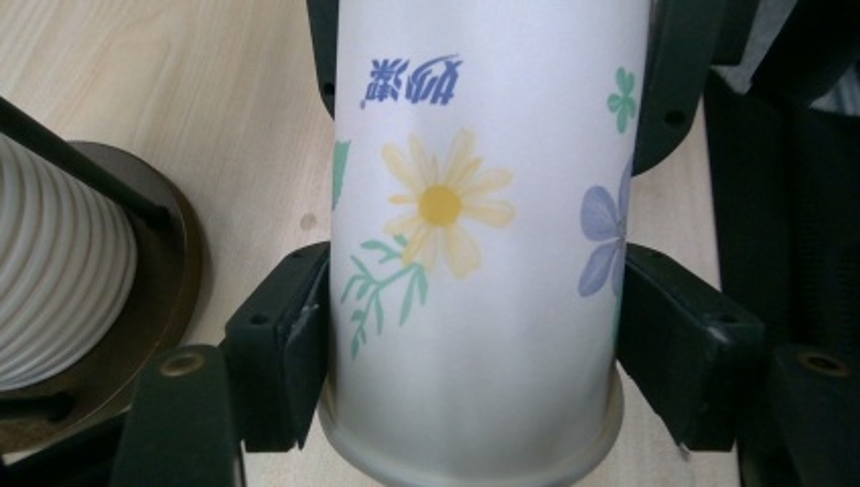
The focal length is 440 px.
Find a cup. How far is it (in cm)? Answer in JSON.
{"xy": [491, 86], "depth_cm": 5.4}
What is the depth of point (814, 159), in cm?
18.7
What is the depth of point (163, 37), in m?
0.197
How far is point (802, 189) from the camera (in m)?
0.181
